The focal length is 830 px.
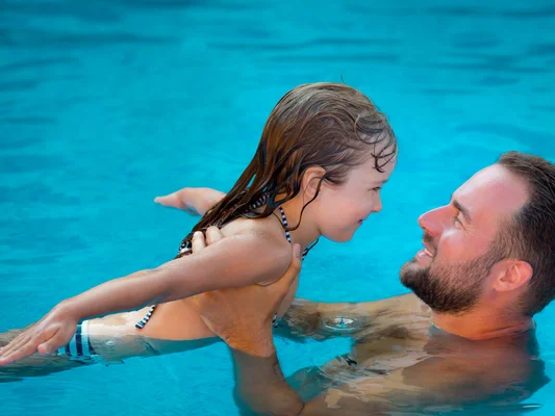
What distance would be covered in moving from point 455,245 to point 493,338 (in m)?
0.45

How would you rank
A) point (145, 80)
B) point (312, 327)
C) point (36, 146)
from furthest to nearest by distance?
1. point (145, 80)
2. point (36, 146)
3. point (312, 327)

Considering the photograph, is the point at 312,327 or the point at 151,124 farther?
the point at 151,124

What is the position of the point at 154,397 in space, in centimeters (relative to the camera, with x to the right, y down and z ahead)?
(-52, 80, 352)

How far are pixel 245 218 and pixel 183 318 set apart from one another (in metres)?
0.49

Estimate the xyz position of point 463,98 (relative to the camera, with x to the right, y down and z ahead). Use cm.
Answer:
(147, -87, 653)

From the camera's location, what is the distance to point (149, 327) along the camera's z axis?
11.1ft

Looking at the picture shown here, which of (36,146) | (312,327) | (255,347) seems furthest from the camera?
(36,146)

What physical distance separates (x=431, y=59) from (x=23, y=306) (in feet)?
14.3

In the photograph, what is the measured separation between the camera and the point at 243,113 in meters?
6.31

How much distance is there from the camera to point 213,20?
7796mm

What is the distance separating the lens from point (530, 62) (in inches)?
277

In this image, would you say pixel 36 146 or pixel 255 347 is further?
pixel 36 146

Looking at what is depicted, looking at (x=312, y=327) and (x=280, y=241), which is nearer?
(x=280, y=241)

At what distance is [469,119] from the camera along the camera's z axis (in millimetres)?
6238

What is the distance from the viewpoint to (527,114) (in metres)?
6.27

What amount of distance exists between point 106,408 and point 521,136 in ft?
12.4

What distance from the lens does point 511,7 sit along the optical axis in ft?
26.1

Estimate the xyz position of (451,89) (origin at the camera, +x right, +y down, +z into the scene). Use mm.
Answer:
(1399, -951, 6665)

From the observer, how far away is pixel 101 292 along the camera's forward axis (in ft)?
8.14

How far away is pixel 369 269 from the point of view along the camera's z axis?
4.72 meters

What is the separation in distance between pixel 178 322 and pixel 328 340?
743mm

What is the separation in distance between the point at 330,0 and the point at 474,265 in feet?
17.6
